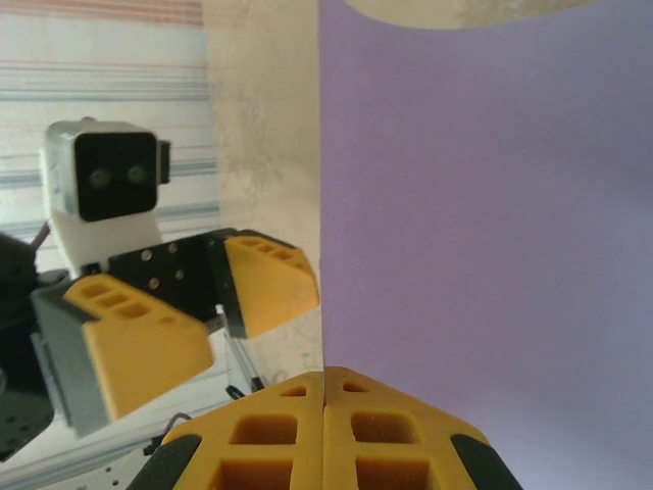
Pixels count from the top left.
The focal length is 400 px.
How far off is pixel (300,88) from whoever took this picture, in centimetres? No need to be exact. around 30 centimetres
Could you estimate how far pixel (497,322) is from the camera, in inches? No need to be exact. around 6 inches
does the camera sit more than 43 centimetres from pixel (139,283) no
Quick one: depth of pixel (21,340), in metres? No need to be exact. around 0.24 metres
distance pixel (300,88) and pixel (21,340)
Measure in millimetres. around 247 millimetres
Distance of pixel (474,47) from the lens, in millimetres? around 151 millimetres
